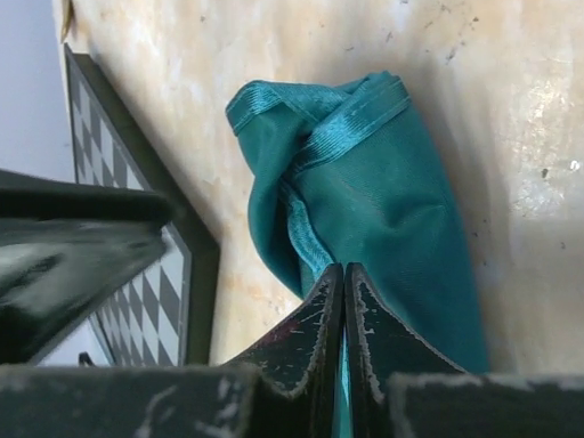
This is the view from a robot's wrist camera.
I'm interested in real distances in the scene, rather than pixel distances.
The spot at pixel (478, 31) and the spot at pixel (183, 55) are 21 cm apart.
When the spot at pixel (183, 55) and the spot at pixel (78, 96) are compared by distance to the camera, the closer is the spot at pixel (183, 55).
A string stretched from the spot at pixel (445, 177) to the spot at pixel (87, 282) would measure 13 cm.
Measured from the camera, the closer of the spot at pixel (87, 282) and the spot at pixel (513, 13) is the spot at pixel (513, 13).
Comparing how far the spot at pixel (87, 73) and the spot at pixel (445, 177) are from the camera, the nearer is the spot at pixel (445, 177).
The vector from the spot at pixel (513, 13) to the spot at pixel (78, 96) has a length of 44 cm.
